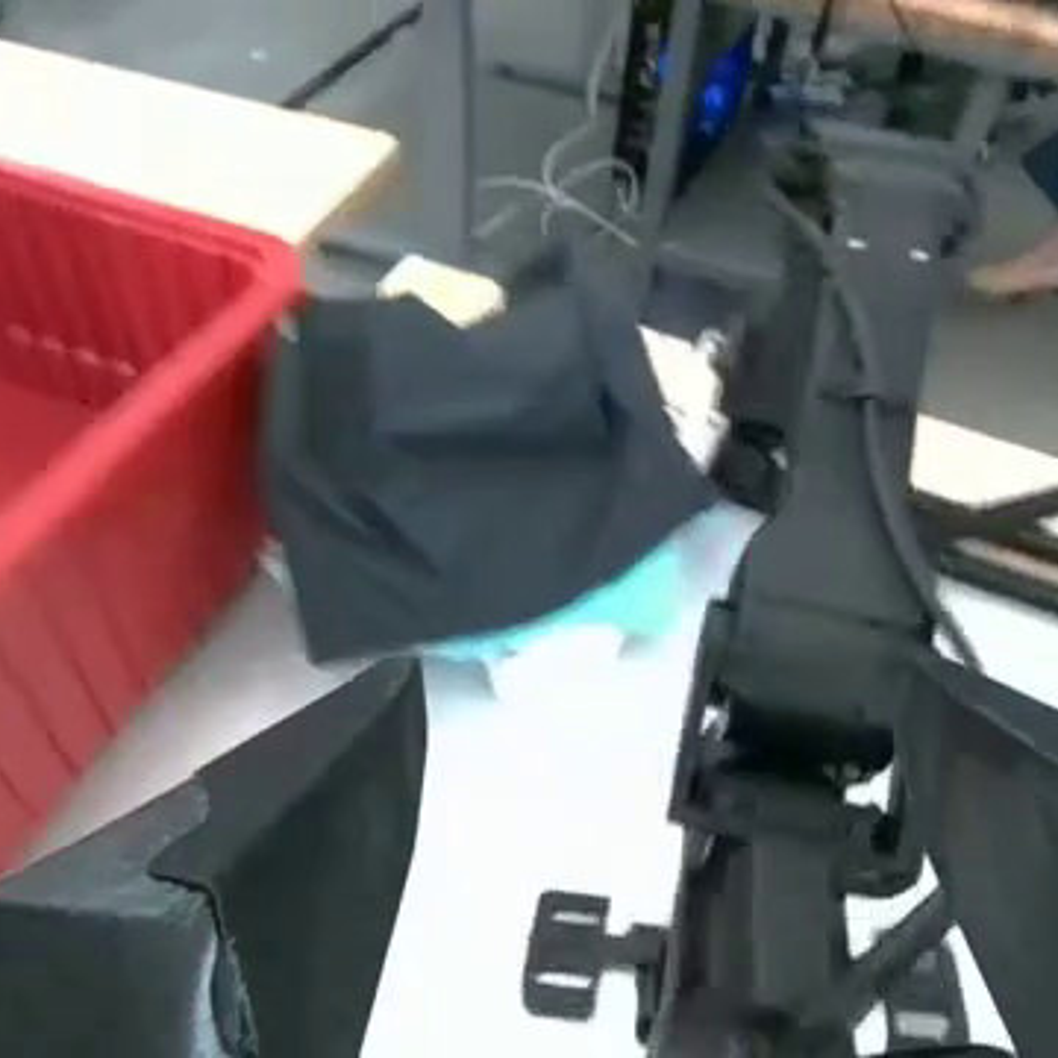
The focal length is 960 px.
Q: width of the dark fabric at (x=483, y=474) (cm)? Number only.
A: 26.2
